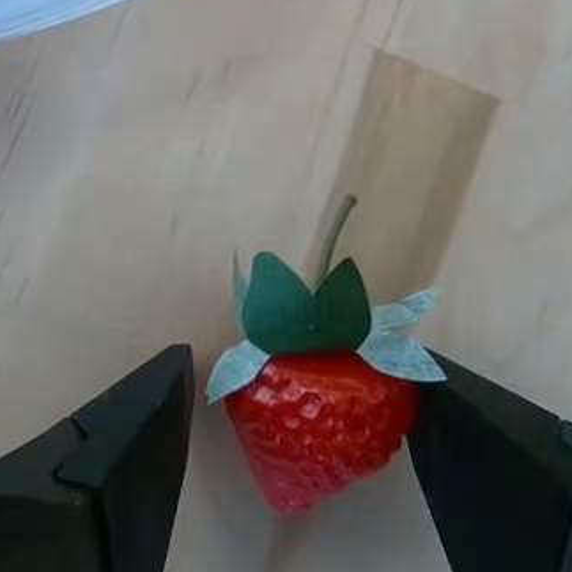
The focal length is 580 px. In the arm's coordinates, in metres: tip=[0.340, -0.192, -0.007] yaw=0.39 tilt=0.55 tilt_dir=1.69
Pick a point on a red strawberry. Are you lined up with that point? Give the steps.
Red strawberry: at (323, 415)
Spot straight below the gripper: (307, 376)
Error right in the picture ≈ -0.002 m
Error up in the picture ≈ -0.006 m
Picture right, in the arm's axes = (cos(yaw), sin(yaw)) = (cos(0.39), sin(0.39)) = (0.925, 0.380)
Picture up, in the arm's axes = (-sin(yaw), cos(yaw)) = (-0.380, 0.925)
Move = error right × picture right + error up × picture up = -0.002 × (0.925, 0.380) + (-0.006) × (-0.380, 0.925) = (0.000, -0.006) m
Target = tip + move = (0.340, -0.192) + (0.000, -0.006) = (0.340, -0.198) m
Distance to move = √(0.000² + (-0.006)²) = 0.006 m
Lined up (within 0.02 m)? 0.006 < 0.02, so yes
